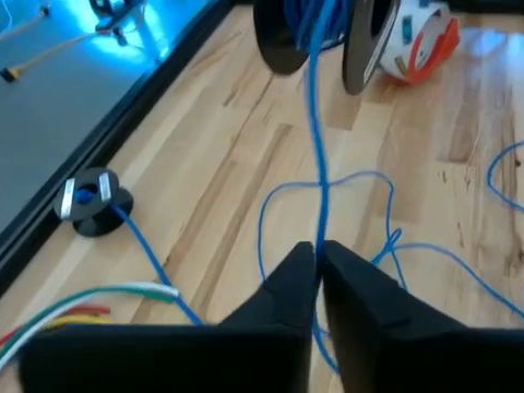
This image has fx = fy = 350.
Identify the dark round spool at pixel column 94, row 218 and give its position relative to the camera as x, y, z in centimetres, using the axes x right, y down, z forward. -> -18.9, 2.0, 36.1
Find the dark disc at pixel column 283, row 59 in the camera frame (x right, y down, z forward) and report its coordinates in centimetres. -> 0.2, -5.2, 13.1
